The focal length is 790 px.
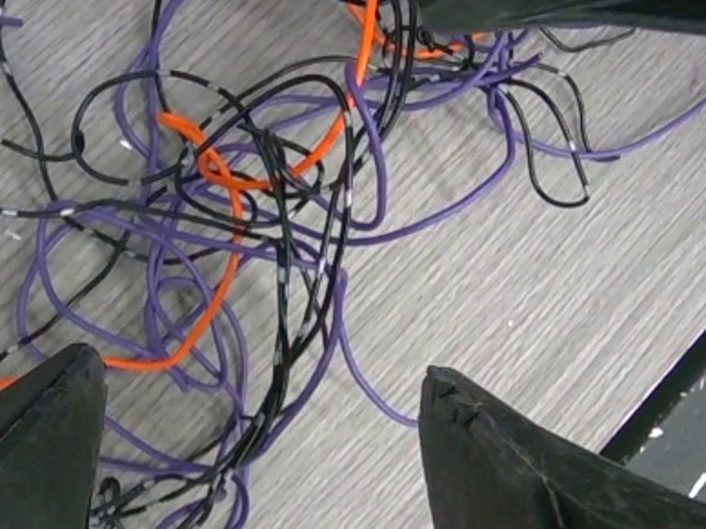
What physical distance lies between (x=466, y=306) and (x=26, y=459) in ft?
0.524

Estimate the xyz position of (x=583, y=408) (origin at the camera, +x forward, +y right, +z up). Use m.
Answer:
(0.259, 0.073, -0.046)

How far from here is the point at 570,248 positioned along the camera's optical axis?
0.250 m

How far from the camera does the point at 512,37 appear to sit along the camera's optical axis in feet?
0.742

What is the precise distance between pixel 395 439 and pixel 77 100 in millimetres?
129

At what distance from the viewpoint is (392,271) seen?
0.225m

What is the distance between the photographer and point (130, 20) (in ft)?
0.618

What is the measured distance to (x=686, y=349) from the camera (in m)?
0.277

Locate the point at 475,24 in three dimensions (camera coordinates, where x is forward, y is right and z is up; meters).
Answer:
(0.142, 0.021, 0.042)

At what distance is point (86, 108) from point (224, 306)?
0.061 m

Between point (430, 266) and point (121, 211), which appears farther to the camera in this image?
point (430, 266)

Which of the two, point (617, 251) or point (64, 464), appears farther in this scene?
point (617, 251)

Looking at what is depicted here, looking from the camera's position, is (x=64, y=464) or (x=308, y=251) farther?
(x=308, y=251)

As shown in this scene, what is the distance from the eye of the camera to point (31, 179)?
0.597 feet

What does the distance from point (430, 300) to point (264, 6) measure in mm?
94

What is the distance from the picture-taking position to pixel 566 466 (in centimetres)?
8.9

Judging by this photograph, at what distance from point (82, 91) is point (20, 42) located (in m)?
0.018

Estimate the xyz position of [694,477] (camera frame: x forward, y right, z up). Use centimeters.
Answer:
(27.9, 11.6, -7.3)

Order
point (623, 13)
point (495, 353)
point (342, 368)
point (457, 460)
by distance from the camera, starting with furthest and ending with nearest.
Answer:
point (495, 353) > point (342, 368) > point (623, 13) > point (457, 460)

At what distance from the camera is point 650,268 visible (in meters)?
0.264

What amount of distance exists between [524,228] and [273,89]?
0.089m

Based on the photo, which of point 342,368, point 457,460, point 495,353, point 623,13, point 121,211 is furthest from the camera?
point 495,353

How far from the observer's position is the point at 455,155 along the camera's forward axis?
0.754 feet
